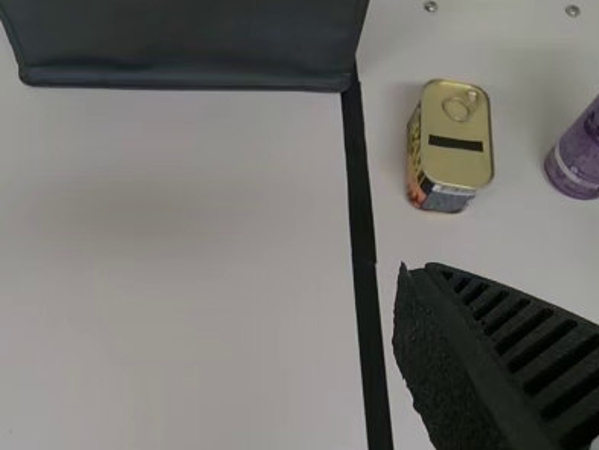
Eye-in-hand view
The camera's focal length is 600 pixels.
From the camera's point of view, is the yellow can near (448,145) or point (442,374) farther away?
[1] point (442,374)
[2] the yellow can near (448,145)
2
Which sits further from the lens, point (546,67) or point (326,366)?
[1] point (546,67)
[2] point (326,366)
1
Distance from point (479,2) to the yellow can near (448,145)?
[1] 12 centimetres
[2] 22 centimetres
2
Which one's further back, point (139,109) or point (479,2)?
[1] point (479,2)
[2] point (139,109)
1
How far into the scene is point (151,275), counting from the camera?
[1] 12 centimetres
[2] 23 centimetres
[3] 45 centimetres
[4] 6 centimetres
3
